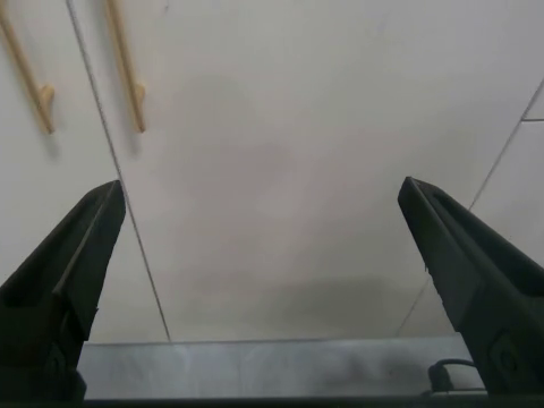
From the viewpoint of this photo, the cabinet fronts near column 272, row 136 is 36 centimeters away.
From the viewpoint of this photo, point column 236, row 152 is 37 centimeters away.
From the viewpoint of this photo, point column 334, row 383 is 74 centimeters away.
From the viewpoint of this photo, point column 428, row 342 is 81 centimeters away.
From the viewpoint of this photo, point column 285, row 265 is 51 centimeters away.
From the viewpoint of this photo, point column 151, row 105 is 32 centimeters away.
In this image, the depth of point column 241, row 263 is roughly 50 centimeters.
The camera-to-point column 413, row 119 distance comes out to 37 centimeters.
